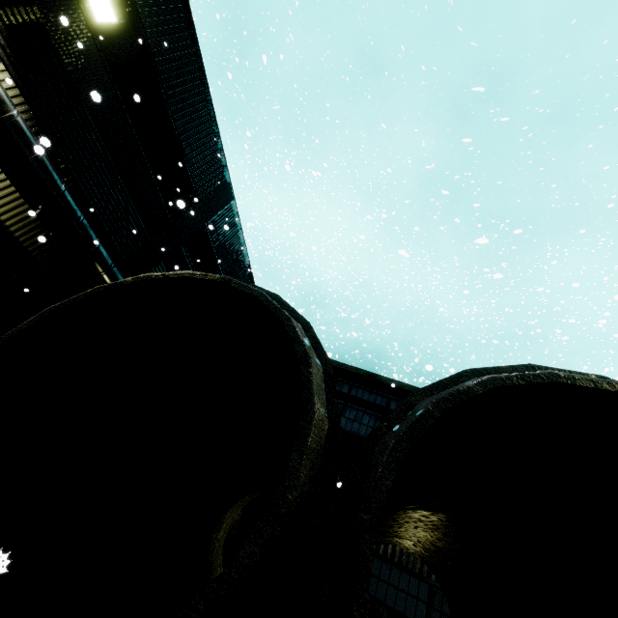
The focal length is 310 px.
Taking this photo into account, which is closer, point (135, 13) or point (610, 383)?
point (610, 383)

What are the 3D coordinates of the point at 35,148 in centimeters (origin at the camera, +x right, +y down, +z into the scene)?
(-424, -249, 479)

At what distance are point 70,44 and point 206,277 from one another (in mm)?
11207

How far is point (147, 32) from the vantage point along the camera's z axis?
10.3 meters

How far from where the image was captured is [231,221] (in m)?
17.2

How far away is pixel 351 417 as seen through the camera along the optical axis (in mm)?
8891

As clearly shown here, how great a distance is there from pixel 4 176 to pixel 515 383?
37.8 feet

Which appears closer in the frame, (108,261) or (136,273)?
(108,261)

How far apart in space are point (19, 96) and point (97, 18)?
8.98ft

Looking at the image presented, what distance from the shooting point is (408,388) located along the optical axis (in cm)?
912

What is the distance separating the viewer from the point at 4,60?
24.2ft

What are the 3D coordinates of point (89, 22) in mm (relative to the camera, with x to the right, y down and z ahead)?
(-6210, -8093, 8734)

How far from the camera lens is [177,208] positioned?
44.4 feet

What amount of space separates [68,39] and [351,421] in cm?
1307

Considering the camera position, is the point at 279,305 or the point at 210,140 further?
the point at 210,140

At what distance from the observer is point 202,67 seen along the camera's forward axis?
40.8 ft

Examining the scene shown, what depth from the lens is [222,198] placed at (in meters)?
15.7

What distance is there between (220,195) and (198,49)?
18.4ft

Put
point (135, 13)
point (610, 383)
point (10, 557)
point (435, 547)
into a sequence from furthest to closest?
point (135, 13) > point (435, 547) > point (10, 557) > point (610, 383)

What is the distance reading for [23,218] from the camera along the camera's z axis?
8.51 meters

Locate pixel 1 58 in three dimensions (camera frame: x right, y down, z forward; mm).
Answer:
(-7282, -5933, 7316)

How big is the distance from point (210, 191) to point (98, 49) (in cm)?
641

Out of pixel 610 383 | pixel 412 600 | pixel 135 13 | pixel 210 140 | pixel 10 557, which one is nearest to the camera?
pixel 610 383
